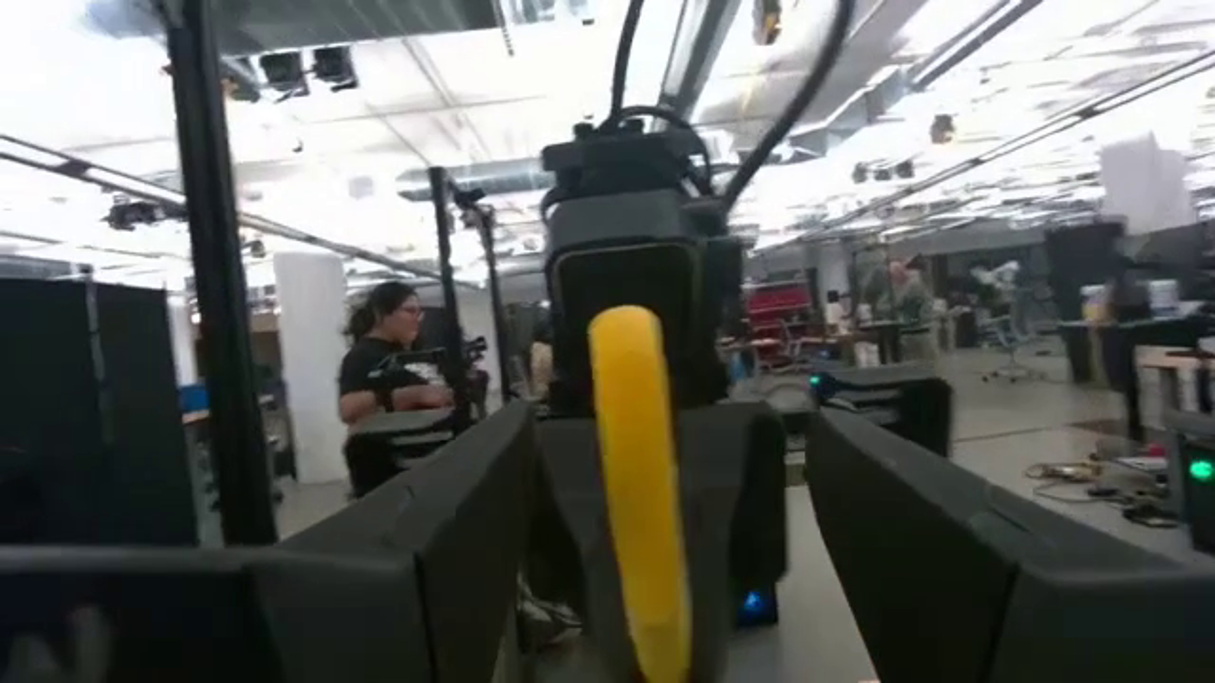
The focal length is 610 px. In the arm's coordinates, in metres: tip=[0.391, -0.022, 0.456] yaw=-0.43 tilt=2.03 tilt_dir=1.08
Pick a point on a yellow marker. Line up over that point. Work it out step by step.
Yellow marker: pixel (627, 331)
Spot straight below the gripper: (673, 539)
Error right in the picture ≈ -0.004 m
Error up in the picture ≈ -0.015 m (measured parallel to the ground, though from here the point appears above the landing spot)
Picture right, in the arm's axes = (cos(yaw), sin(yaw)) = (cos(-0.43), sin(-0.43)) = (0.909, -0.417)
Picture up, in the arm's axes = (-sin(yaw), cos(yaw)) = (0.417, 0.909)
Move = error right × picture right + error up × picture up = -0.004 × (0.909, -0.417) + (-0.015) × (0.417, 0.909) = (-0.010, -0.012) m
Goal = tip + move = (0.391, -0.022) + (-0.010, -0.012) = (0.381, -0.034) m
Length of the move = √((-0.010)² + (-0.012)²) = 0.016 m
Lined up to begin with (within 0.02 m)? 0.016 < 0.02, so yes
